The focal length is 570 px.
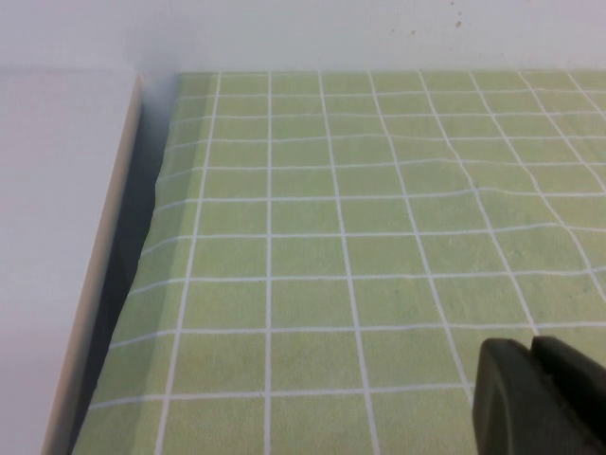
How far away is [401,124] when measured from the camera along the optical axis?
20.39 inches

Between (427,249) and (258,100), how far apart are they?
25.1 centimetres

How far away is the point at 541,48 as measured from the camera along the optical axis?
0.610 m

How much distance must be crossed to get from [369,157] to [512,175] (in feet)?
0.373

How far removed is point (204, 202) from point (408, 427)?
0.221 metres

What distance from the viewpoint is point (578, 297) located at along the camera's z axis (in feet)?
1.156

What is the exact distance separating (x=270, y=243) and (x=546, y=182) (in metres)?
0.228

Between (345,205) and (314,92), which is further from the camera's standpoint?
(314,92)

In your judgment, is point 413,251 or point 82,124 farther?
point 82,124

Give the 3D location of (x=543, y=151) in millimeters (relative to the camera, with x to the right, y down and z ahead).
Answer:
(206, -71, 487)

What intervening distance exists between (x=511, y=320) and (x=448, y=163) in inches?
6.74

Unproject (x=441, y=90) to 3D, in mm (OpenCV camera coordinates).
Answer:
(142, -144, 573)

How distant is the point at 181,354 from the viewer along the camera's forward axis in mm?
312

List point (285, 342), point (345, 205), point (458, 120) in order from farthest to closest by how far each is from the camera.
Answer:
1. point (458, 120)
2. point (345, 205)
3. point (285, 342)

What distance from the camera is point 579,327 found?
1.093ft

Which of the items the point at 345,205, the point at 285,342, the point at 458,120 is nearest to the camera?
the point at 285,342

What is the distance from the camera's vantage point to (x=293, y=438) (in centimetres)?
27.6

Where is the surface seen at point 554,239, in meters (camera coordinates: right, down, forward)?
(0.175, 0.003, 0.396)

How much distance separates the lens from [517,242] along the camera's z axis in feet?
1.286

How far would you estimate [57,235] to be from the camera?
388 mm

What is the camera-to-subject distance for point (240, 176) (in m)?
0.449

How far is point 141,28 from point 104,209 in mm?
232

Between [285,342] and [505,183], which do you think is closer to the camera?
[285,342]
